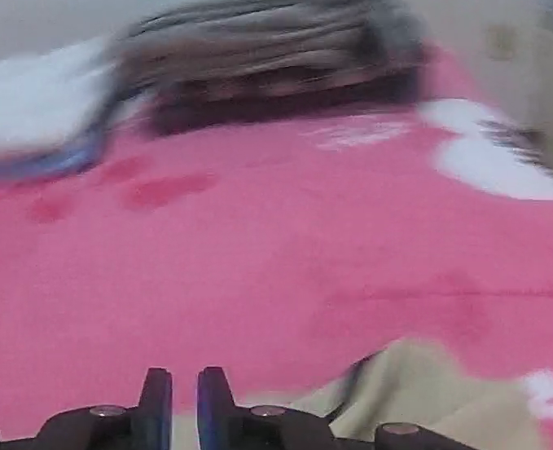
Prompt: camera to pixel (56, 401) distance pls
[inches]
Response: 7.8 in

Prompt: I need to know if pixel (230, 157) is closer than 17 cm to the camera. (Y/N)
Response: N

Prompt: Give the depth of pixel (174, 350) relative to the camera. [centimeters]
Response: 21.7 cm

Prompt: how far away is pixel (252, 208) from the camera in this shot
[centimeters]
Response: 29.0 cm

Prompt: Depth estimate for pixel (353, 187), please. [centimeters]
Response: 29.9 cm

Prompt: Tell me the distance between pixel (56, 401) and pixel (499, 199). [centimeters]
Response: 21.7 cm

